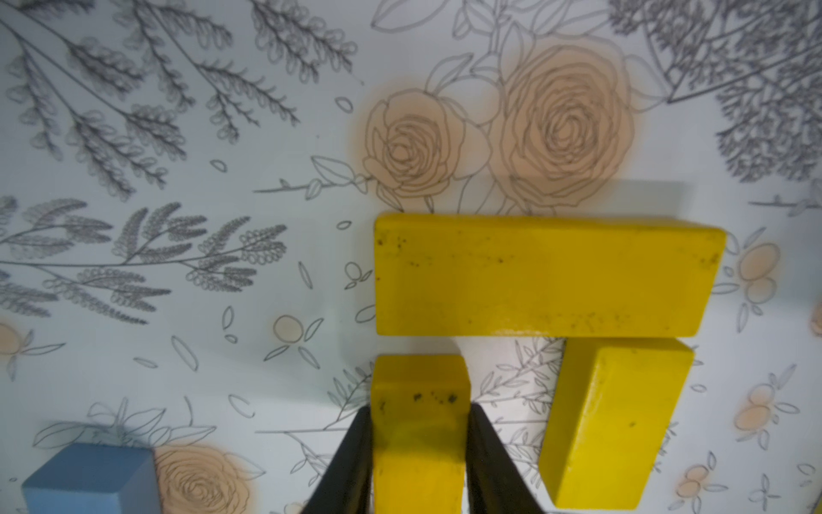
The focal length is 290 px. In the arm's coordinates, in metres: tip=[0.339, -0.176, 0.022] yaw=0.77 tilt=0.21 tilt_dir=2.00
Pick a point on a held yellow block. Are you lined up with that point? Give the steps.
Held yellow block: pixel (418, 382)
Where the gripper would land: (415, 419)
Gap right in the picture: about 0.000 m
Gap up in the picture: about 0.018 m
Picture right, in the arm's axes = (cos(yaw), sin(yaw)) = (cos(0.77), sin(0.77)) = (0.718, 0.696)
Picture up, in the arm's axes = (-sin(yaw), cos(yaw)) = (-0.696, 0.718)
Move = gap right * picture right + gap up * picture up = 0.000 * (0.718, 0.696) + 0.018 * (-0.696, 0.718) = (-0.013, 0.013) m
Target = tip + move = (0.339, -0.176) + (-0.013, 0.013) = (0.326, -0.163) m
Distance to move = sqrt((-0.013)^2 + 0.013^2) = 0.018 m
Lined up (within 0.02 m)? 0.018 < 0.02, so yes
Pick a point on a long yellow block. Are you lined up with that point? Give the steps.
Long yellow block: pixel (543, 276)
Where the gripper would land: (415, 419)
Gap right in the picture: about 0.032 m
Gap up in the picture: about 0.049 m
Picture right, in the arm's axes = (cos(yaw), sin(yaw)) = (cos(0.77), sin(0.77)) = (0.718, 0.696)
Picture up, in the arm's axes = (-sin(yaw), cos(yaw)) = (-0.696, 0.718)
Move = gap right * picture right + gap up * picture up = 0.032 * (0.718, 0.696) + 0.049 * (-0.696, 0.718) = (-0.011, 0.057) m
Target = tip + move = (0.339, -0.176) + (-0.011, 0.057) = (0.328, -0.119) m
Distance to move = sqrt((-0.011)^2 + 0.057^2) = 0.058 m
Lined up (within 0.02 m)? 0.058 >= 0.02, so no
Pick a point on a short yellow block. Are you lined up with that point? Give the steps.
Short yellow block: pixel (614, 427)
Where the gripper would land: (415, 419)
Gap right in the picture: about 0.062 m
Gap up in the picture: about 0.002 m
Picture right, in the arm's axes = (cos(yaw), sin(yaw)) = (cos(0.77), sin(0.77)) = (0.718, 0.696)
Picture up, in the arm's axes = (-sin(yaw), cos(yaw)) = (-0.696, 0.718)
Move = gap right * picture right + gap up * picture up = 0.062 * (0.718, 0.696) + 0.002 * (-0.696, 0.718) = (0.043, 0.045) m
Target = tip + move = (0.339, -0.176) + (0.043, 0.045) = (0.382, -0.131) m
Distance to move = sqrt(0.043^2 + 0.045^2) = 0.062 m
Lined up (within 0.02 m)? 0.062 >= 0.02, so no
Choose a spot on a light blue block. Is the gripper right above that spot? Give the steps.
Light blue block: pixel (89, 478)
Where the gripper would land: (415, 419)
Gap right in the picture: about -0.106 m
Gap up in the picture: about -0.016 m
Picture right, in the arm's axes = (cos(yaw), sin(yaw)) = (cos(0.77), sin(0.77)) = (0.718, 0.696)
Picture up, in the arm's axes = (-sin(yaw), cos(yaw)) = (-0.696, 0.718)
Move = gap right * picture right + gap up * picture up = -0.106 * (0.718, 0.696) + (-0.016) * (-0.696, 0.718) = (-0.065, -0.085) m
Target = tip + move = (0.339, -0.176) + (-0.065, -0.085) = (0.274, -0.261) m
Distance to move = sqrt((-0.065)^2 + (-0.085)^2) = 0.107 m
Lined up (within 0.02 m)? 0.107 >= 0.02, so no
